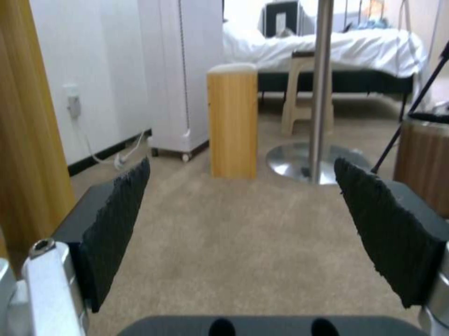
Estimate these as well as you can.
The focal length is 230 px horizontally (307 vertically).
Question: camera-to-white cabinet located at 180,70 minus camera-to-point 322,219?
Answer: The white cabinet located at 180,70 is farther by 41.4 cm.

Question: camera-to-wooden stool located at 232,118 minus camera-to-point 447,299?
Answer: The wooden stool located at 232,118 is farther by 103.2 cm.

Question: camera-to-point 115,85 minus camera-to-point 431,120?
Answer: Point 115,85 is farther by 68.4 cm.

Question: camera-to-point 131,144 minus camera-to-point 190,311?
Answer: Point 131,144 is farther by 118.6 cm.

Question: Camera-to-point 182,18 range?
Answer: That's 119.4 cm.

